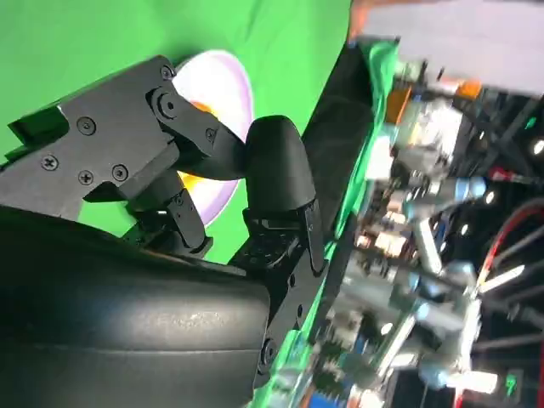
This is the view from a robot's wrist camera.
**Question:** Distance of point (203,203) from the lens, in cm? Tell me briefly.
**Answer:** The camera is separated from point (203,203) by 40.4 centimetres.

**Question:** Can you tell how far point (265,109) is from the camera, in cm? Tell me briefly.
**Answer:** The estimated depth of point (265,109) from the camera is 51.7 centimetres.

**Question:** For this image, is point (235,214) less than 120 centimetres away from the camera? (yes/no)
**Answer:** yes

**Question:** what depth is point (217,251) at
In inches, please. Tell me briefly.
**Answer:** Along the camera's viewing axis, point (217,251) is 20.0 inches out.

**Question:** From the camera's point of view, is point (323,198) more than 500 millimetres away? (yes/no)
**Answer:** yes

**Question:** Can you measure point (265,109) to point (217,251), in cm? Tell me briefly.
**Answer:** A string stretched from point (265,109) to point (217,251) would measure 23.1 centimetres.

